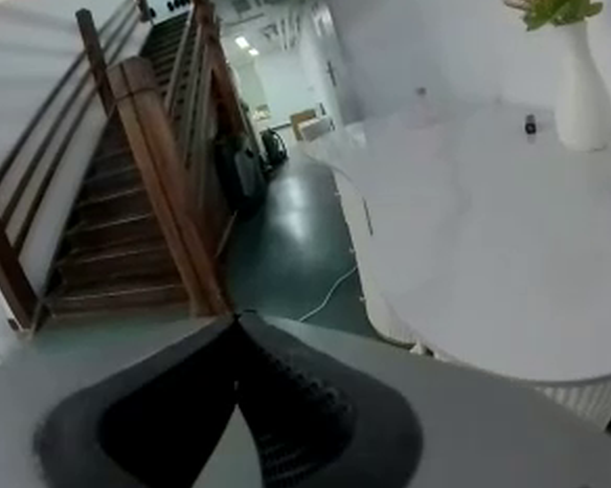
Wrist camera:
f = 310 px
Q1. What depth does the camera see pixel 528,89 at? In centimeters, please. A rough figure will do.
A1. I'd estimate 69 cm.

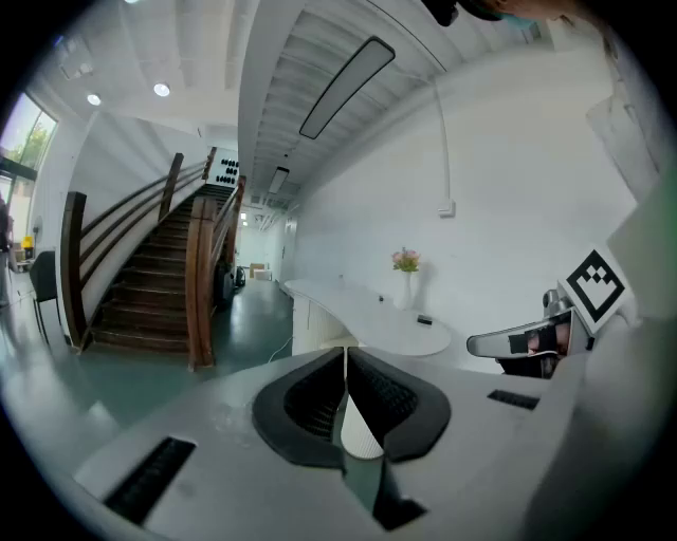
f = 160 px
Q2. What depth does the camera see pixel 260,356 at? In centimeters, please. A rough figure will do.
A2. I'd estimate 126 cm.

